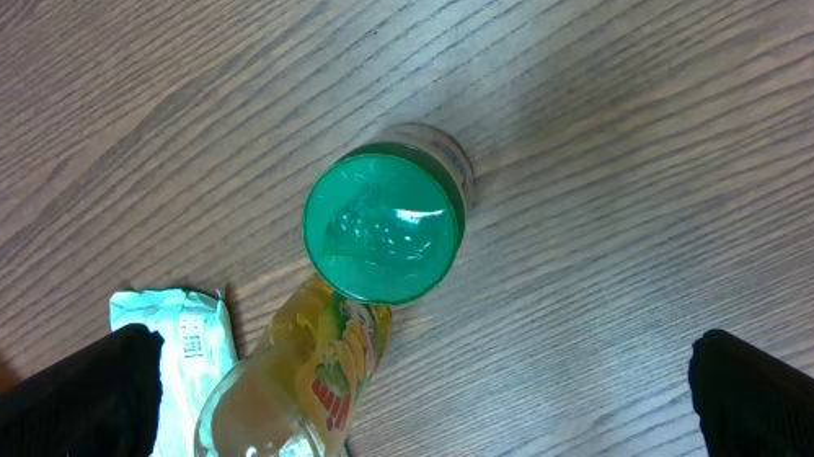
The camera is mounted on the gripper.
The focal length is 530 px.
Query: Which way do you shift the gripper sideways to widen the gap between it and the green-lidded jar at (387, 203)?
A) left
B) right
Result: B) right
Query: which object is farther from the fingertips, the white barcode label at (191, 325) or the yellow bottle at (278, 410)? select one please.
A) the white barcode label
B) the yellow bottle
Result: A) the white barcode label
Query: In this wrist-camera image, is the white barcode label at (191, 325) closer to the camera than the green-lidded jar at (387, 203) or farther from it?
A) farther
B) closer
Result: A) farther
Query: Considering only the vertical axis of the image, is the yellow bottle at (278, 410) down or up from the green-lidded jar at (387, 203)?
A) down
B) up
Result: A) down
